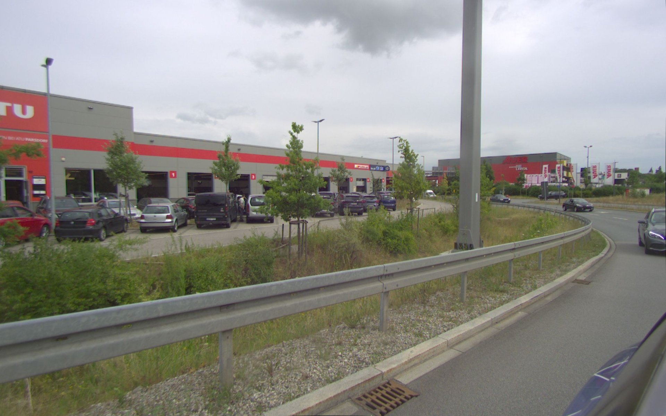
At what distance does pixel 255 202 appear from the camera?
862 inches

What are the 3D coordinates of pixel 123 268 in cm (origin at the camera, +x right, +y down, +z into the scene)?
(-608, 184, 1022)

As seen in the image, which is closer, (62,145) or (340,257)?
(340,257)

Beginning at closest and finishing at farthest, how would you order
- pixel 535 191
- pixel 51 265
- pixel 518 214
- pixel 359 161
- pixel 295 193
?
pixel 51 265
pixel 295 193
pixel 518 214
pixel 359 161
pixel 535 191

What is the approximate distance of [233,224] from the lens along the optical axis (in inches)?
826

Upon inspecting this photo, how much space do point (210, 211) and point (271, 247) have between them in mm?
6070

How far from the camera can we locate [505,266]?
7.84m

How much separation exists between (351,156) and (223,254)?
4618 centimetres

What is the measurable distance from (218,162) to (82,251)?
55.6 ft

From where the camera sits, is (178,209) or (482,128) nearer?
(482,128)

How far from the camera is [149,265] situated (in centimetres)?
1104

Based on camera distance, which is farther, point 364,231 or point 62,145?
point 62,145

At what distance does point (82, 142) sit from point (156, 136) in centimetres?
660

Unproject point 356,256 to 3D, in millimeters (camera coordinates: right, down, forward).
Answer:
(1298, 2397, 16280)

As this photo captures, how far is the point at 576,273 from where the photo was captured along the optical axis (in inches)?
290

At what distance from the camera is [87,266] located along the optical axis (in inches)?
334

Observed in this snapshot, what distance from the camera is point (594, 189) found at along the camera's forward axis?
7029 centimetres

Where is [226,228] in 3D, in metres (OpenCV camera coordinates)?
(-5.68, 1.34, 19.12)

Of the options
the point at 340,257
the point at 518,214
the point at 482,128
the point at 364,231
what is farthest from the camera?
the point at 518,214

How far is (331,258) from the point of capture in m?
16.1

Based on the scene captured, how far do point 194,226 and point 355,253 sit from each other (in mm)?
9783

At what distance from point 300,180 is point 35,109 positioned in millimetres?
25066

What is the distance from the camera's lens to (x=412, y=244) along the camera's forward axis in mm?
18982
